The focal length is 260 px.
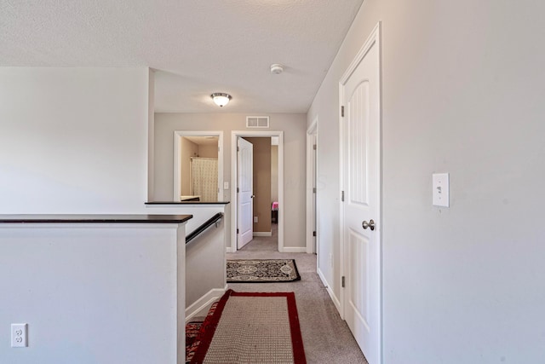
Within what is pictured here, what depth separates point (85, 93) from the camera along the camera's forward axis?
2705mm

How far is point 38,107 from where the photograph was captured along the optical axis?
8.84ft

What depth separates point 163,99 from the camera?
3730 mm

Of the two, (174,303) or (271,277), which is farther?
(271,277)

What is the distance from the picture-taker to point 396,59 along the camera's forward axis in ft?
4.19

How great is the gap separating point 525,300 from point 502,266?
3.4 inches

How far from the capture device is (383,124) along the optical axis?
1424 millimetres

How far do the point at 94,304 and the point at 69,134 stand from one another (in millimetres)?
2097

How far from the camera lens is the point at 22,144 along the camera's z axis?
269 centimetres

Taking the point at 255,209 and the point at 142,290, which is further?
the point at 255,209

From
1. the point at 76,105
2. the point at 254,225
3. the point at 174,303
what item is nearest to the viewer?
the point at 174,303

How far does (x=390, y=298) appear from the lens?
1.34 m

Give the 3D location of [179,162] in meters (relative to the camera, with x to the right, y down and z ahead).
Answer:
(-1.59, -0.33, 4.43)

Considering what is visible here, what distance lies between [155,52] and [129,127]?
2.65 feet

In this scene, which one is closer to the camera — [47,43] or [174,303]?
[174,303]

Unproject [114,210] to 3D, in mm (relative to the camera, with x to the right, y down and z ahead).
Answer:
(-1643, 301, 2693)

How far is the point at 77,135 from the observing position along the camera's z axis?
8.84 feet

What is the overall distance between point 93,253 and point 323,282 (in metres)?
2.36

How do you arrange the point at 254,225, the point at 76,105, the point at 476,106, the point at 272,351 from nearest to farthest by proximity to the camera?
the point at 476,106
the point at 272,351
the point at 76,105
the point at 254,225

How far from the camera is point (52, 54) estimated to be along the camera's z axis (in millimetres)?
2447

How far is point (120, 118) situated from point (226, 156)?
189cm

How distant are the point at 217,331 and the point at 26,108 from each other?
2943 millimetres

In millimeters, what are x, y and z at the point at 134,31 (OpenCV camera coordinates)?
(-1117, -1216, 2090)
